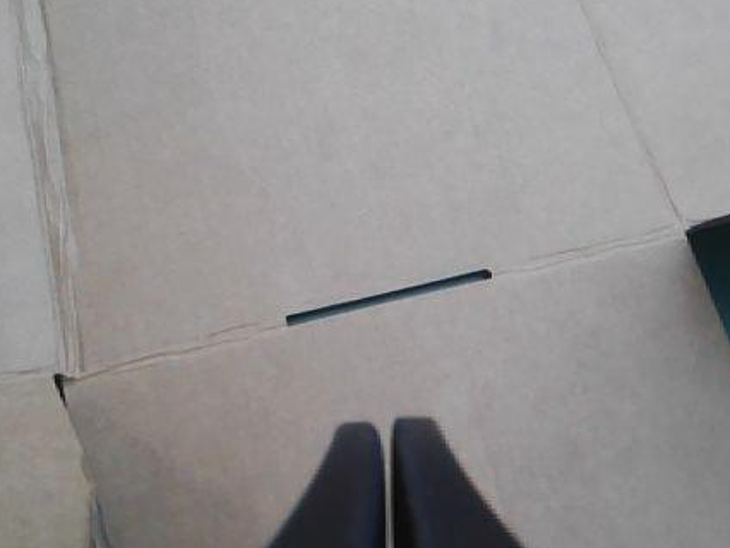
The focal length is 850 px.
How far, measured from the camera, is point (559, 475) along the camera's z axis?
220 millimetres

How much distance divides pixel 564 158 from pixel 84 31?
5.81 inches

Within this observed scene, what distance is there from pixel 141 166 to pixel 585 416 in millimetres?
141

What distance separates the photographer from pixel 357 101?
25.2 cm

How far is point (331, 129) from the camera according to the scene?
249 mm

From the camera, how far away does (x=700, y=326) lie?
236 millimetres

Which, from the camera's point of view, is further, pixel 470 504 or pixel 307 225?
pixel 307 225

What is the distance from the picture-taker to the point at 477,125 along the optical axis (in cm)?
25.2

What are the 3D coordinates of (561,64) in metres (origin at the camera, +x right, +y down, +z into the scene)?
(0.061, -0.065, 0.261)

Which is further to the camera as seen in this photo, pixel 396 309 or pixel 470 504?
pixel 396 309

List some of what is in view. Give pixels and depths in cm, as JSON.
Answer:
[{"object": "box", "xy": [353, 151], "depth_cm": 24.7}]

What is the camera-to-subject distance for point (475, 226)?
241 millimetres

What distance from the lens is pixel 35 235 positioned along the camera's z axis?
0.229 m

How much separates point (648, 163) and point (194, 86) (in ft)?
0.448

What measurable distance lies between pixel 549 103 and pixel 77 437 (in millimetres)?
163

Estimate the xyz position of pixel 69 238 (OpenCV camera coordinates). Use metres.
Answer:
(-0.080, -0.010, 0.232)

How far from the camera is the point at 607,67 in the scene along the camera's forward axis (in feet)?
0.858
